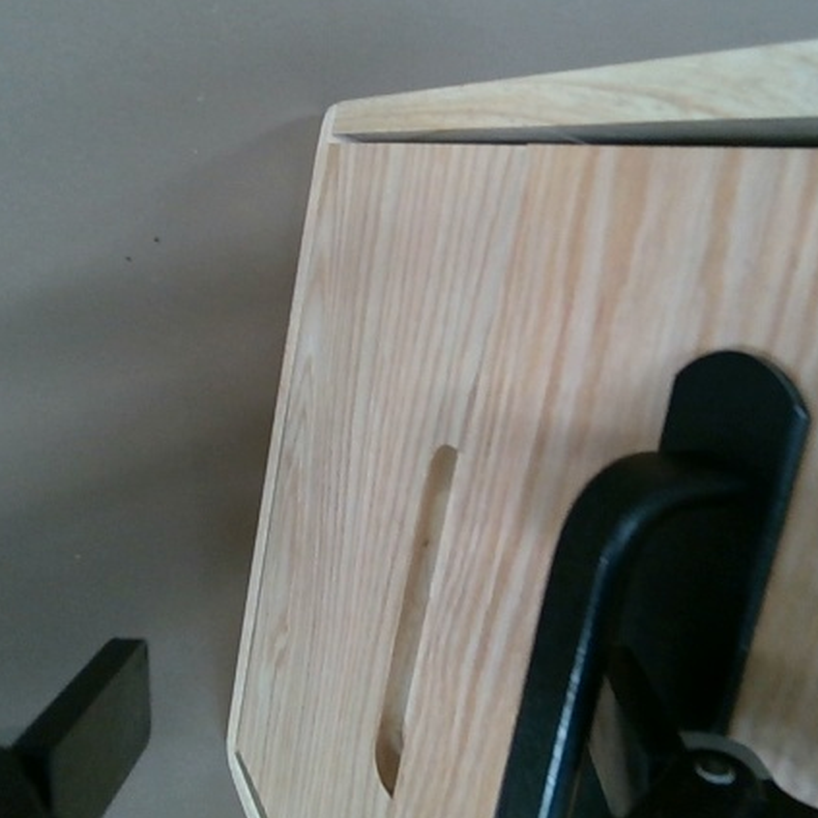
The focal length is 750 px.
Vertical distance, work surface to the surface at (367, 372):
9.3 cm.
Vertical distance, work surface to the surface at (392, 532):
12.9 cm.
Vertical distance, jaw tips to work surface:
20.4 cm.
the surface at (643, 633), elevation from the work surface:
24.4 cm.
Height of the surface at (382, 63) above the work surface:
0.0 cm.
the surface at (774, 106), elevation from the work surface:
23.8 cm.
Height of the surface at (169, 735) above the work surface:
0.0 cm.
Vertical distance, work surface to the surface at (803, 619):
27.0 cm.
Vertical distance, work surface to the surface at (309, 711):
8.9 cm.
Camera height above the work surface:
33.2 cm.
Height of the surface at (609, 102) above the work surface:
19.3 cm.
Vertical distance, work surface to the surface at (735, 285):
24.0 cm.
